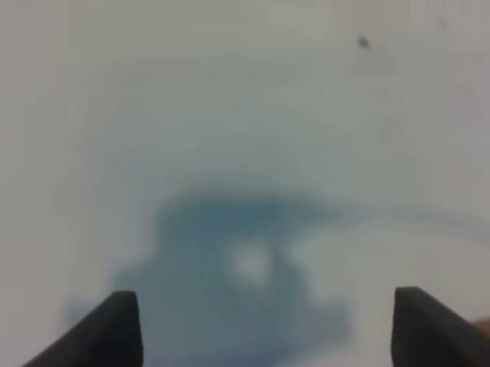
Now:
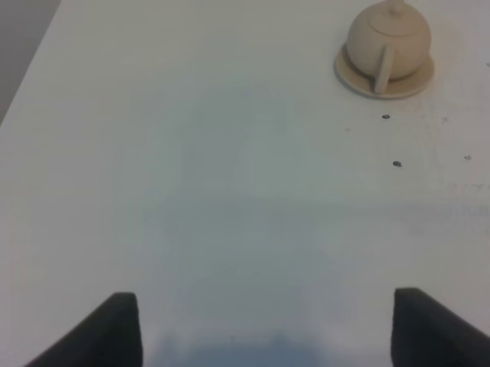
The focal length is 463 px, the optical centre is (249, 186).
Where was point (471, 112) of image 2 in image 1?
out of view
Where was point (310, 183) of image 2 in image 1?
[282, 86]
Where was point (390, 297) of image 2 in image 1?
[375, 210]
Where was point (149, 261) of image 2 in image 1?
[106, 195]
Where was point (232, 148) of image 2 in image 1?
[187, 49]
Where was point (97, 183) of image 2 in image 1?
[32, 108]
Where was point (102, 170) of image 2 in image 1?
[35, 90]
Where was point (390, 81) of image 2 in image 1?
out of view
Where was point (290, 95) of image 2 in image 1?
out of view
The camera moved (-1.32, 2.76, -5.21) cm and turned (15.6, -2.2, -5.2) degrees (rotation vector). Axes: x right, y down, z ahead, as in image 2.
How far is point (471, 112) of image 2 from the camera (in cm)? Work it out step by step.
In image 1: out of view, so can't triangulate
Depth ≈ 48.3 cm
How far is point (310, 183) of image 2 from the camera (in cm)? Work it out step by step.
In image 1: (282, 86)
Lens distortion: small
Without the rotation = (282, 86) rotated by (-15.6, 2.2, 5.2) degrees = (302, 217)
Disparity in y = 217 − 183 = 34 px
Pixels from centre = 217 − 186 = 31 px
Depth = (focal length × move down − pixels from centre × move ahead) ÷ disparity = (463 × 2.76 − 31 × (-5.21)) ÷ 34 = (1277.88 − (-161.51)) ÷ 34 = 1439.39 ÷ 34 = 42.3 cm
